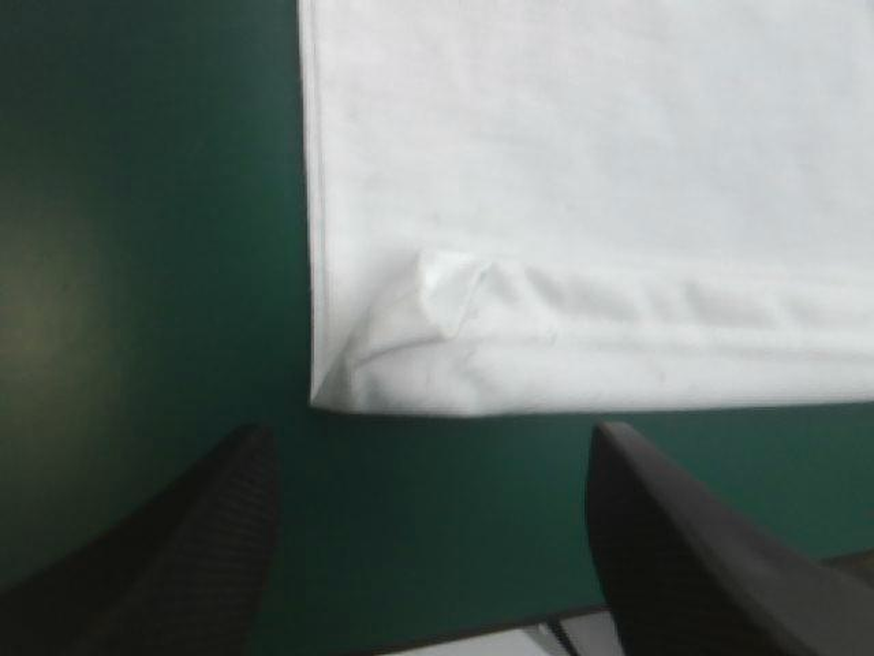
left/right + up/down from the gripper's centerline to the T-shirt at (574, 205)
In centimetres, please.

right: 3.5 cm, then up: 3.3 cm

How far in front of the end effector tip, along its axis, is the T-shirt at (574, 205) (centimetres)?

6.4 cm

